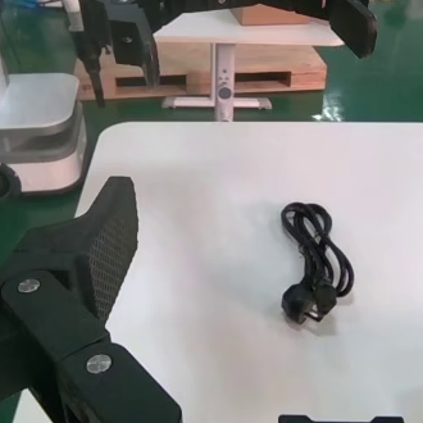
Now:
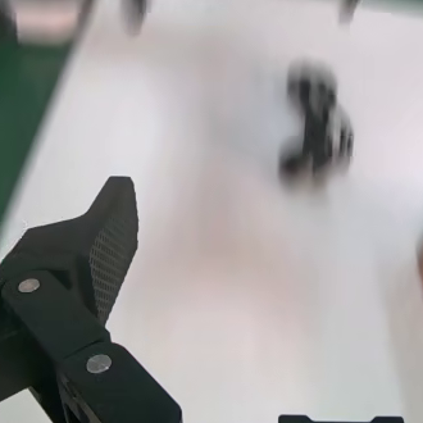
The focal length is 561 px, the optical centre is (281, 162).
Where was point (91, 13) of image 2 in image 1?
[91, 164]
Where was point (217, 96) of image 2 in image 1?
[220, 229]
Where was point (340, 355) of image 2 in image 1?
out of view
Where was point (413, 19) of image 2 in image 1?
[399, 123]
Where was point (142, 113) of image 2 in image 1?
[149, 257]
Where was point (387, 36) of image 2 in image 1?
[377, 143]
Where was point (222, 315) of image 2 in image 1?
out of view
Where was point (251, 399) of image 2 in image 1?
out of view
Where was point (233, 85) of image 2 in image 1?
[235, 215]
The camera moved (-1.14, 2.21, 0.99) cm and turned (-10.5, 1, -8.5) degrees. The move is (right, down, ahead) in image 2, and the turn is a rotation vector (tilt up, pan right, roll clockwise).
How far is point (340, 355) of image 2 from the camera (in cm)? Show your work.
Match in image 1: out of view, so can't triangulate
Depth ≈ 45.4 cm
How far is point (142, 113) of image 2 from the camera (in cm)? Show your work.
Match in image 1: (149, 257)
Lens distortion: small
Corrected for the turn = (149, 257) rotated by (10.5, -1, 8.5) degrees = (135, 133)
Disparity in y = 133 - 113 = 20 px
Pixels from centre = 133 - 162 = -29 px
Depth = (focal length × move down - pixels from centre × move ahead) / disparity = (561 × 2.21 - (-29) × 0.99) / 20 = (1239.81 - (-28.71)) / 20 = 1268.52 / 20 = 63.4 cm
